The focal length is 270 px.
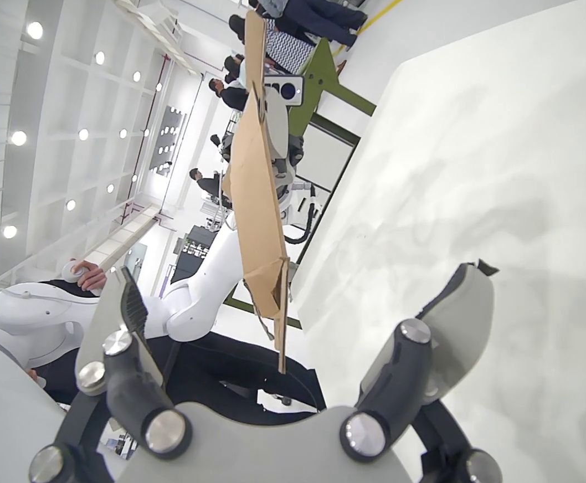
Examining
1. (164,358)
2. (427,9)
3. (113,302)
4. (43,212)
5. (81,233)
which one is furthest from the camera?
(81,233)

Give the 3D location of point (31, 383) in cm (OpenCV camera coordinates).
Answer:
(-33.8, 18.3, 29.6)

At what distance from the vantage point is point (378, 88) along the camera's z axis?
2.241 meters

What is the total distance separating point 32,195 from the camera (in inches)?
143.40

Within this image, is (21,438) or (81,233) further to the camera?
(81,233)

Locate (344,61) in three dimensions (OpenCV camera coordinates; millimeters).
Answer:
(657, -2356, 3547)

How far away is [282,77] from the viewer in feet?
1.039

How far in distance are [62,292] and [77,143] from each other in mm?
5381

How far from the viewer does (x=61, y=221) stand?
4415 millimetres

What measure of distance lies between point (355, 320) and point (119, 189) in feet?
21.948

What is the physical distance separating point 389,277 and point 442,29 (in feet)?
6.595

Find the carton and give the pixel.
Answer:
(258, 202)

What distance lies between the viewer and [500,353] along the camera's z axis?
8.94 inches

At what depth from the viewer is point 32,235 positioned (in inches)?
153.43

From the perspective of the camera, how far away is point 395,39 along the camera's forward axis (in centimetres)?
228.4

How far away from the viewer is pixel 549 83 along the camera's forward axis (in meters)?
0.260

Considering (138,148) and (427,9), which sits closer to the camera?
(427,9)

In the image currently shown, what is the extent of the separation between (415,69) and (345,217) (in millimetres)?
314
